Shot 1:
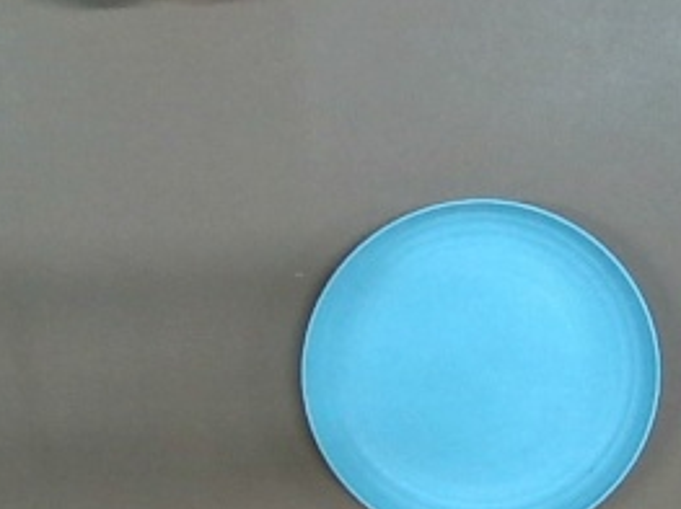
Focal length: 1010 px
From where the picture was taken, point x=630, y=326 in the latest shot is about 21.5 inches away.
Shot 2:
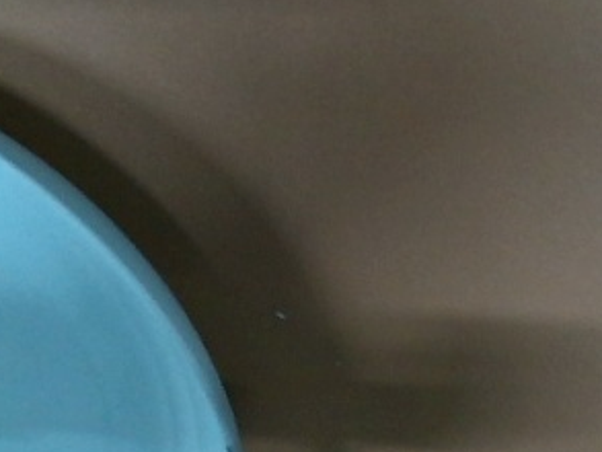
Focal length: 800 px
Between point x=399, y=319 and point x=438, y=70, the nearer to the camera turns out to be point x=438, y=70.
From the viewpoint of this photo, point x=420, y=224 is 6.2 inches away.
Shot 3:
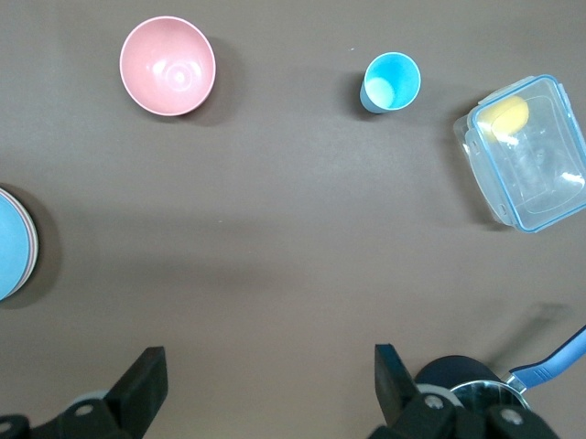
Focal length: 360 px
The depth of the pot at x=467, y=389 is 21.6 inches.
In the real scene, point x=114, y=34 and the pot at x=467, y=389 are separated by 30.4 inches, point to point.
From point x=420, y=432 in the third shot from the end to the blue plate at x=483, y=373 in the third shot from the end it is 2.0 inches.
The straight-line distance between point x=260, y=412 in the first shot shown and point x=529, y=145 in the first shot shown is 8.5 inches.
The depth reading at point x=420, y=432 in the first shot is 22.5 inches.
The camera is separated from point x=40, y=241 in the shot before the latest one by 6.5 inches.
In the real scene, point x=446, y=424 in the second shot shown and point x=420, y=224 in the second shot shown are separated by 2.0 inches, point to point.
